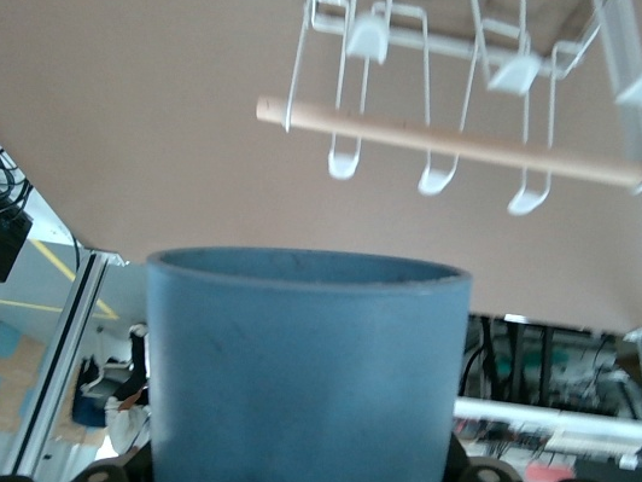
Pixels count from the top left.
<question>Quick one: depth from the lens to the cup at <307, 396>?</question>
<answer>About 8 centimeters.</answer>
